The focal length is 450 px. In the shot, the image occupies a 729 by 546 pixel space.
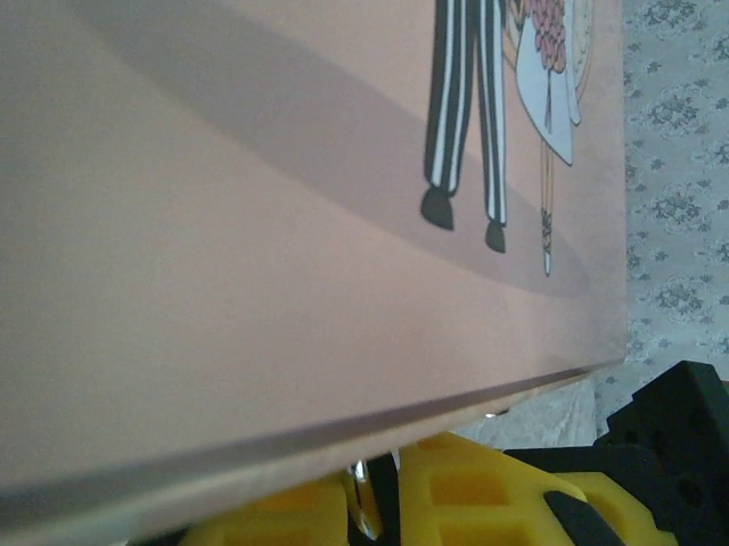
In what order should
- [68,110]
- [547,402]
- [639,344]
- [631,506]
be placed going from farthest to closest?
[639,344] > [547,402] > [631,506] > [68,110]

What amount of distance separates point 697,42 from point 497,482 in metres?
0.644

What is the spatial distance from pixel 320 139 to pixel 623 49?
644mm

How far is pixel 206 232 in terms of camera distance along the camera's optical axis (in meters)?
0.045

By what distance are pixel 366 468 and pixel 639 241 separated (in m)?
0.621

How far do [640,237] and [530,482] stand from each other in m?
0.614

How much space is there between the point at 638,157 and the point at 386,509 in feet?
2.042

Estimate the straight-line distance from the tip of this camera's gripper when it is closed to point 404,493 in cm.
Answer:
3.2

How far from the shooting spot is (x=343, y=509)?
5.8 cm

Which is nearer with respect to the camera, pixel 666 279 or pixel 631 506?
pixel 631 506

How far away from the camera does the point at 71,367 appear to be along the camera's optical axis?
0.118 feet

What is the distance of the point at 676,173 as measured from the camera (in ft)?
1.781

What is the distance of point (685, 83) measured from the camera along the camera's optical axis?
0.522 m

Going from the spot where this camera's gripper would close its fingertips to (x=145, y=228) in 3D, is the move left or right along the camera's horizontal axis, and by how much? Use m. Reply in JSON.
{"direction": "left", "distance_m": 0.022}

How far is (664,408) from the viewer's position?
0.407 feet

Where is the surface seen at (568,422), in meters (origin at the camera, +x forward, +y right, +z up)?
(0.461, 0.206, -0.155)

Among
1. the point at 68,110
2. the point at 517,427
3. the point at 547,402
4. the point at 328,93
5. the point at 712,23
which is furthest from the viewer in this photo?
the point at 712,23

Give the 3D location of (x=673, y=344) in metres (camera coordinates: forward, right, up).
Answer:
(0.576, 0.396, -0.092)

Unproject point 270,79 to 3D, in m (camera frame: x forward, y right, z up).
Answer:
(0.051, -0.012, 0.023)

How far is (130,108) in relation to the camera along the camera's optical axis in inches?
1.58

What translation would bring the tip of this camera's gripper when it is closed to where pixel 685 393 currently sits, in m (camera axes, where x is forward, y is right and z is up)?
(0.025, 0.083, 0.003)

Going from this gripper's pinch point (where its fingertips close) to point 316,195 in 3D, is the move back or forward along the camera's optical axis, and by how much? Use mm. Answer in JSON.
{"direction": "back", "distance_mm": 37}

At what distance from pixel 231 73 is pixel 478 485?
0.065 m

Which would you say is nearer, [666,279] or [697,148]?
[697,148]

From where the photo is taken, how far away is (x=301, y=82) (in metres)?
0.055

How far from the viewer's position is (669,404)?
0.123 m

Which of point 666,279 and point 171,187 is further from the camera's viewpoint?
point 666,279
